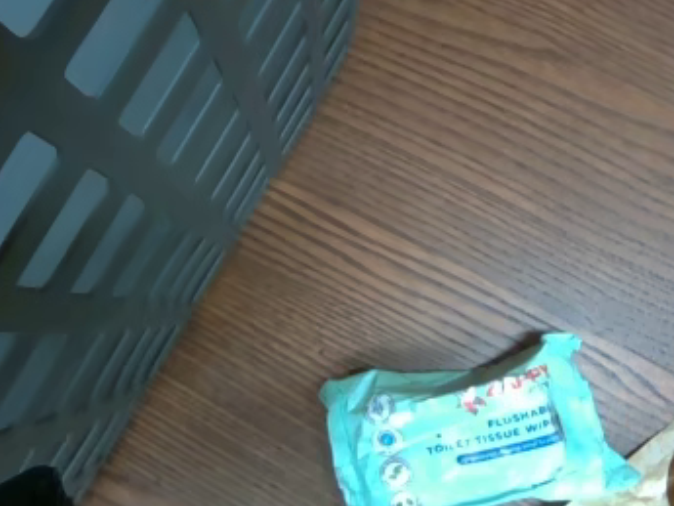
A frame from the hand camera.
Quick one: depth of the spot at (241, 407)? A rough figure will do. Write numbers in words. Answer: Three hundred seven millimetres
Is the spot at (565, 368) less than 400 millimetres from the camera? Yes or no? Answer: Yes
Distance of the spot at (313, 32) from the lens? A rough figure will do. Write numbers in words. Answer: Two hundred forty-seven millimetres
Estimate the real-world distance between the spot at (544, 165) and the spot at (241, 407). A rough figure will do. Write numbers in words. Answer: One hundred ninety-one millimetres
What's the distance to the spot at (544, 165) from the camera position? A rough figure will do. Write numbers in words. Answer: Three hundred fourteen millimetres
